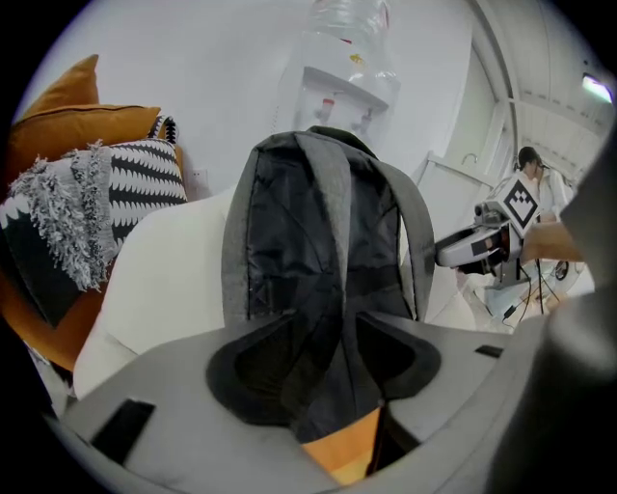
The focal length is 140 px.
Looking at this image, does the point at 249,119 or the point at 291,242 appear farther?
the point at 249,119

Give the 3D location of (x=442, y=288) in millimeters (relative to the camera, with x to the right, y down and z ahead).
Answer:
(387, 137, 348)

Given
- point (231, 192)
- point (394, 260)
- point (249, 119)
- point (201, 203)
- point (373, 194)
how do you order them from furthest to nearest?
point (249, 119) > point (394, 260) > point (373, 194) > point (231, 192) > point (201, 203)

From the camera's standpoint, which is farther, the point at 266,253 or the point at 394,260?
the point at 394,260

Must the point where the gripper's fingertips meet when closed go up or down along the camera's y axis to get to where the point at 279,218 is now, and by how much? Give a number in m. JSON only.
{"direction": "up", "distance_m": 0.083}

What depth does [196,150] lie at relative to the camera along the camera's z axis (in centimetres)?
41.0

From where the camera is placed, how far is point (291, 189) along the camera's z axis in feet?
0.579

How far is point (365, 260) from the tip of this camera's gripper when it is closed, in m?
0.153

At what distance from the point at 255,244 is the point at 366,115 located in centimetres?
41.1

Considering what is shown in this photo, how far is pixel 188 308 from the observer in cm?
13.4

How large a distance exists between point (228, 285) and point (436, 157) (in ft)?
4.165

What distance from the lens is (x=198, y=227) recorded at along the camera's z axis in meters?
0.167

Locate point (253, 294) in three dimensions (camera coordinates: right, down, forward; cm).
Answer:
(-7.1, 5.9, 15.2)

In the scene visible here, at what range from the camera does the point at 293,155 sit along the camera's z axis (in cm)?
16.5

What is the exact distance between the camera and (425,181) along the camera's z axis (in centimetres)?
86.1

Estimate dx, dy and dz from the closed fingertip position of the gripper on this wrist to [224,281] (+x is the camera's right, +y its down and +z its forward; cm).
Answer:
(-11.0, -1.1, 3.4)

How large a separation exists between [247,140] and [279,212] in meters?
0.516

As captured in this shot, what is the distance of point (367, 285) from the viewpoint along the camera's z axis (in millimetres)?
233

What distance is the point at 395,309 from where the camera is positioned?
0.235 meters

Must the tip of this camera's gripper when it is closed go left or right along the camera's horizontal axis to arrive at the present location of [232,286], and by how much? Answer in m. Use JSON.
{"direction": "left", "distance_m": 0.099}

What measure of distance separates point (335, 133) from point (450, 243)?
24.6cm

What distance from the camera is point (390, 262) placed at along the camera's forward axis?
0.883 ft

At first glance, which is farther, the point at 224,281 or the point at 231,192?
the point at 231,192

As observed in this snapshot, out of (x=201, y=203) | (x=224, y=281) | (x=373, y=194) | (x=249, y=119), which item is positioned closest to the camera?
(x=224, y=281)

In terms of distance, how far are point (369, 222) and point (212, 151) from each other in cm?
62.1

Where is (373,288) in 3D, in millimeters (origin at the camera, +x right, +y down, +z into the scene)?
(100, 80, 236)

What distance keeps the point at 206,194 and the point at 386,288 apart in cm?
72.6
